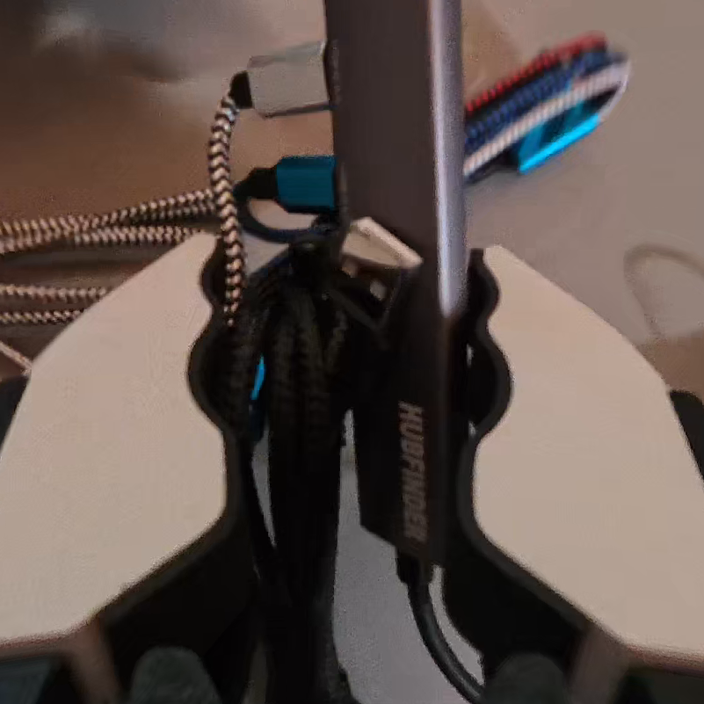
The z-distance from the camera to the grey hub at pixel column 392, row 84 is 96 mm.
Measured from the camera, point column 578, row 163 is 220 mm away.
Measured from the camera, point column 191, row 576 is 71 mm away.
